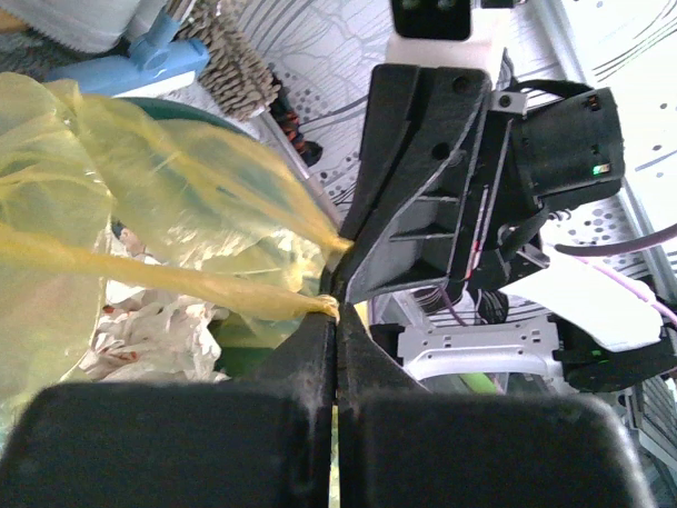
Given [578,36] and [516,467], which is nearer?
[516,467]

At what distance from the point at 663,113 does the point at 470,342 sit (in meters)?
0.421

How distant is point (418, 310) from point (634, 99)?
0.542 meters

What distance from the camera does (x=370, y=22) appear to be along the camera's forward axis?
0.697 m

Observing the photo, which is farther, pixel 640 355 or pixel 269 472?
pixel 640 355

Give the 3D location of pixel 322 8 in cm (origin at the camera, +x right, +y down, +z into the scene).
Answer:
(-2.6, -40.5, 71.3)

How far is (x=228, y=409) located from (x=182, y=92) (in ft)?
2.240

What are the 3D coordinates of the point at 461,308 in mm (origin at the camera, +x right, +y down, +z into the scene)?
(263, 116, 917)

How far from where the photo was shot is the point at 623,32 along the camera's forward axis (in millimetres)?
572

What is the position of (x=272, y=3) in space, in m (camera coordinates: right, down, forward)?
(-0.112, -0.427, 0.738)

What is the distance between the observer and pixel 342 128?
81.4 cm

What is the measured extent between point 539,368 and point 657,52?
0.447 m

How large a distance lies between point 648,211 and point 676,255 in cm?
9.2

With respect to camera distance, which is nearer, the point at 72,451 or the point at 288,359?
the point at 72,451

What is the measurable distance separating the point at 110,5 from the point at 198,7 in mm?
181

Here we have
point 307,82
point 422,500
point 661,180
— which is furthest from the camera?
point 307,82

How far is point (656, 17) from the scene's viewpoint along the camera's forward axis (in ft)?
1.805

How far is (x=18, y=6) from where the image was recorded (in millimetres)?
426

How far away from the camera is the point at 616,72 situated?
598 mm

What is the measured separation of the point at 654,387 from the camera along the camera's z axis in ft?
2.261

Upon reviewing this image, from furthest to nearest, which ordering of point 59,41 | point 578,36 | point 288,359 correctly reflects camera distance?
point 578,36 → point 59,41 → point 288,359

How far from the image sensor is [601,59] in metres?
0.596

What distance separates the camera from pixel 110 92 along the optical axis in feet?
1.620
